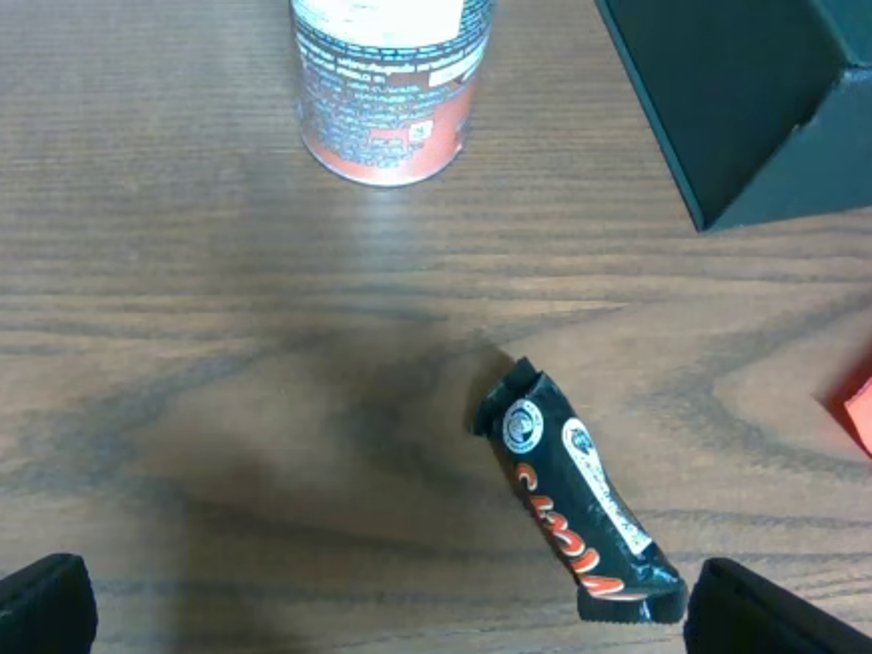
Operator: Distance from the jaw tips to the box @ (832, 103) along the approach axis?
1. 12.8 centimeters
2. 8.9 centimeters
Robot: 1
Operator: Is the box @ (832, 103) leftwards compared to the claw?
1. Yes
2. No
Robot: 2
